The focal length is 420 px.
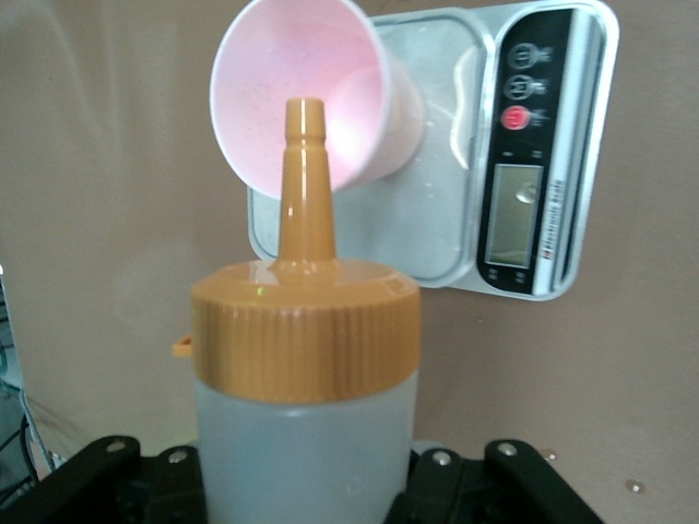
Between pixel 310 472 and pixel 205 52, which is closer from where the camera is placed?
pixel 310 472

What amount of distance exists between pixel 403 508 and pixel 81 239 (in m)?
0.45

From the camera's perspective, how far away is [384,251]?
9.68 inches

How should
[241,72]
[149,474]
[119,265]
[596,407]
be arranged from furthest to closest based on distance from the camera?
[119,265] → [596,407] → [241,72] → [149,474]

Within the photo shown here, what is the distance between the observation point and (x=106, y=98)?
1.208 ft

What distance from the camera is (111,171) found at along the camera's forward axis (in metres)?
0.39

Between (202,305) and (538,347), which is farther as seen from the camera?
(538,347)

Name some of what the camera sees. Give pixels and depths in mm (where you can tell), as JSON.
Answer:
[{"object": "sauce bottle", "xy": [307, 448], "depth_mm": 81}, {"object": "pink cup", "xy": [317, 92]}, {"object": "small kitchen scale", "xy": [438, 218], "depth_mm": 228}]

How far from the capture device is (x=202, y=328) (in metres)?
0.07

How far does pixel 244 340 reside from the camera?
6.8 cm

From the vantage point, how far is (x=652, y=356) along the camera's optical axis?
230mm

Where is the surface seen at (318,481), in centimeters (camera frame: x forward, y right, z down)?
(8.2, -0.7, 4.3)

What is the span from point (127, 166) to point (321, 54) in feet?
0.86

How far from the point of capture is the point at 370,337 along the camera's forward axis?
83 millimetres

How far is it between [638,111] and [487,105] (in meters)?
0.07

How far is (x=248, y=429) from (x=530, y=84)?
0.21 meters

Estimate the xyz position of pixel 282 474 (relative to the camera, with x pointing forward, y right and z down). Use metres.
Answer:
(0.081, -0.014, 0.041)

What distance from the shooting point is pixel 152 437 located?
453 mm
